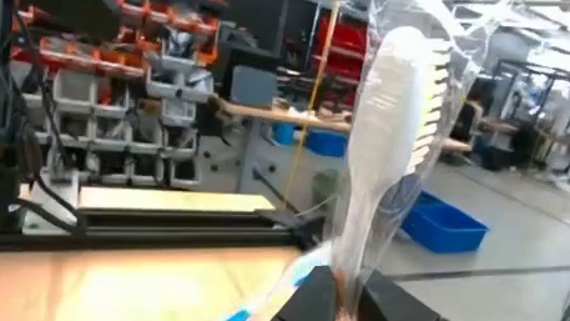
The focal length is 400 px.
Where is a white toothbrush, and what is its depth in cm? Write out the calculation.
Location: (397, 118)
Edge pixels: (347, 309), (419, 32)
Apparent span = √((419 − 347)² + (309 − 32)²) = 286 px
True span ≈ 6.3 cm
Depth = focal length × true span ÷ apparent span = 400 × 6.3 ÷ 286 = 8.8 cm
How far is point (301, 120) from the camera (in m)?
2.152
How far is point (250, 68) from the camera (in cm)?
200.1
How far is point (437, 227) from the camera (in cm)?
285.4
